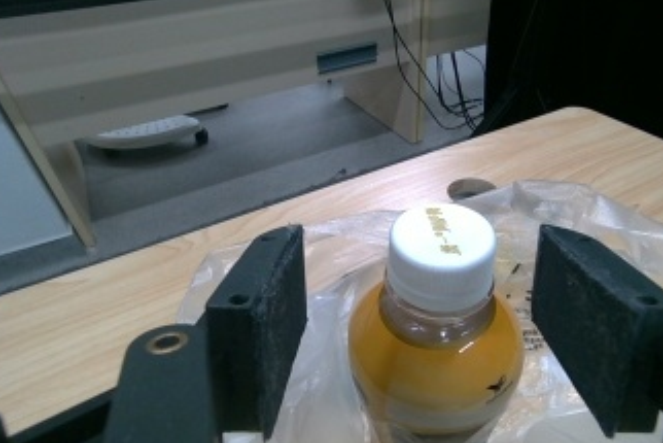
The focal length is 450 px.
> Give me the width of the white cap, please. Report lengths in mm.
about 27 mm
